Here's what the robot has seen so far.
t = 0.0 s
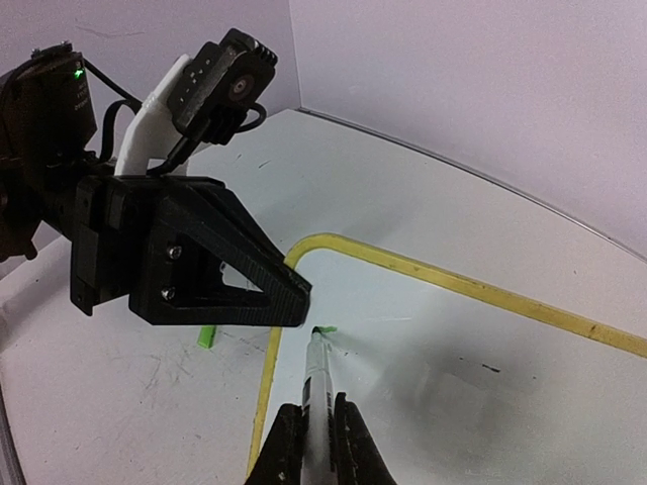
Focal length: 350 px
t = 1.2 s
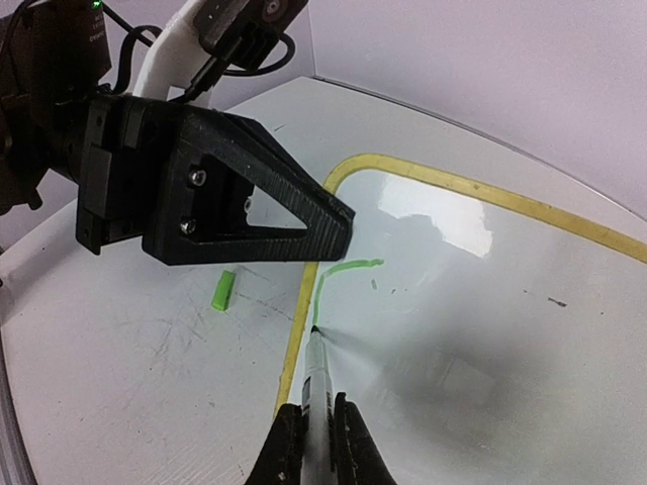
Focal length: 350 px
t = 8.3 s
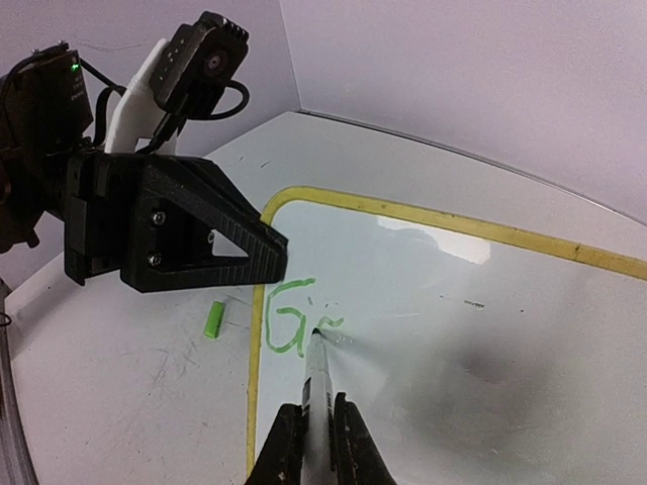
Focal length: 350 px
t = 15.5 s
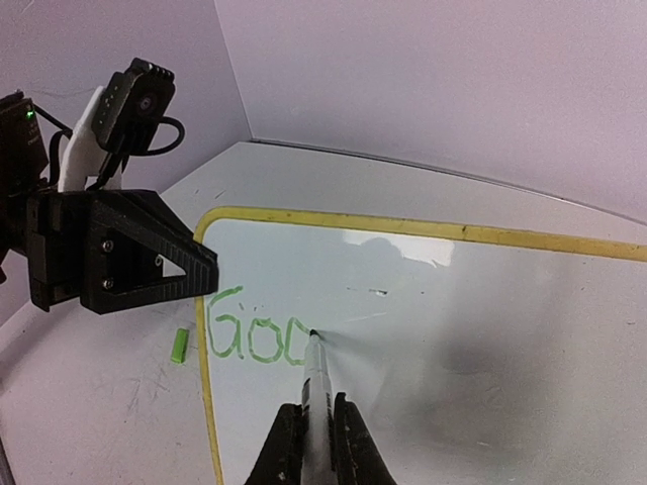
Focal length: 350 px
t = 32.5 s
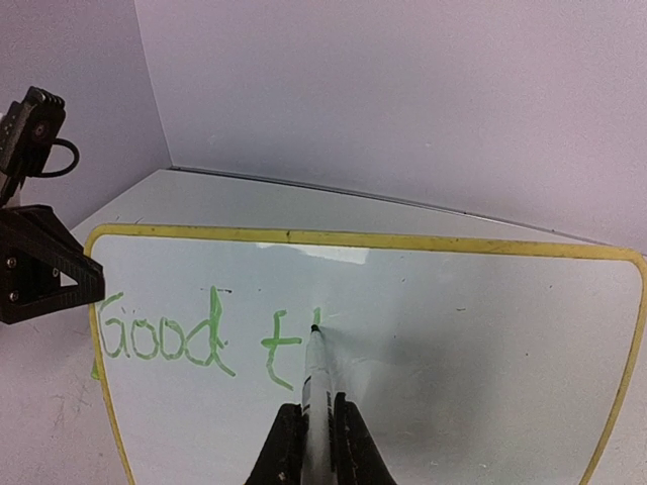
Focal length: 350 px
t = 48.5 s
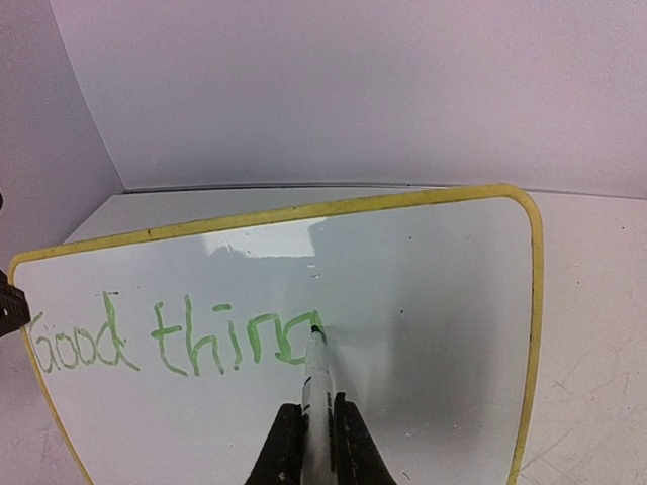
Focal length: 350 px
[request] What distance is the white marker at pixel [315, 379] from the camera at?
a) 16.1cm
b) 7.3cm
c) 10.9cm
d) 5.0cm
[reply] c
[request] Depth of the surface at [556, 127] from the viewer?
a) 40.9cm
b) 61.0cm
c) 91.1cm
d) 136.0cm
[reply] a
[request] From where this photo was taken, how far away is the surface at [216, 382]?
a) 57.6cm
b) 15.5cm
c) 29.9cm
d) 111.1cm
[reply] b
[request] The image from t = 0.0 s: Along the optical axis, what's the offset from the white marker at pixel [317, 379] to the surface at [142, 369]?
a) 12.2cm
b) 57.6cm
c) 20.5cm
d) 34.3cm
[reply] c
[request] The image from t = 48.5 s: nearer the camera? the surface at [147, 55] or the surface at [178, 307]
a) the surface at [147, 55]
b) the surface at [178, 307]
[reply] b
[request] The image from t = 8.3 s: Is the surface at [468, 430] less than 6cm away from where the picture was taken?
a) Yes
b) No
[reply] b
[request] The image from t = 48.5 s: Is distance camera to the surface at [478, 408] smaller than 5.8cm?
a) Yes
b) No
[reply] b
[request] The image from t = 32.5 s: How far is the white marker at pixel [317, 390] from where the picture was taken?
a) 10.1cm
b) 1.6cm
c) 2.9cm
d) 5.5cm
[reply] a
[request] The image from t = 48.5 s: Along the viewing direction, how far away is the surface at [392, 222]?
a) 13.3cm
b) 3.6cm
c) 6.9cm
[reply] a
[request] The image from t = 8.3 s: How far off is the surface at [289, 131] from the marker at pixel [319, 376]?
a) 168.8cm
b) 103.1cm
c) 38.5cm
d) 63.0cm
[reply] d
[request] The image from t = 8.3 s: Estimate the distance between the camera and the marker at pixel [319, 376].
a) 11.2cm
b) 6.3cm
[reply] a
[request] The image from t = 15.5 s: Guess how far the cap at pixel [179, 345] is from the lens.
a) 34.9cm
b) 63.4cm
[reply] a
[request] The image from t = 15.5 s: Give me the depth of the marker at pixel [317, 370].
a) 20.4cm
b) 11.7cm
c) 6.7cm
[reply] b
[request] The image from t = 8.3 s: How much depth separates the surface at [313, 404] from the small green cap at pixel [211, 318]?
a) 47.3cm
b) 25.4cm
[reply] b
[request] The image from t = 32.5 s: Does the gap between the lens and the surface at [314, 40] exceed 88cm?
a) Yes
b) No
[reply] b
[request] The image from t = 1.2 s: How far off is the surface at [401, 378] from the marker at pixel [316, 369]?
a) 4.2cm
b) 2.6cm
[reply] a
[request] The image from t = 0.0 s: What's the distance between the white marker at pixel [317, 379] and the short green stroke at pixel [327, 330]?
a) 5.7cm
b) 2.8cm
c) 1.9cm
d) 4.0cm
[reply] d
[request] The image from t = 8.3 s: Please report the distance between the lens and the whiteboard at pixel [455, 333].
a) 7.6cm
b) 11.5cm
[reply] b
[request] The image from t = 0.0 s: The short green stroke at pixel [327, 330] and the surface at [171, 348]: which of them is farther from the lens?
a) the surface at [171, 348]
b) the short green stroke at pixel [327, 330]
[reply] a
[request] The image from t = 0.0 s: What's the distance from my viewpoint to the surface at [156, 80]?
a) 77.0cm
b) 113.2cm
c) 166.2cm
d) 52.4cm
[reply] d
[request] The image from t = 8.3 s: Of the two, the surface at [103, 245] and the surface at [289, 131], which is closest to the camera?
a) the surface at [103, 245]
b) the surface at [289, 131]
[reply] a
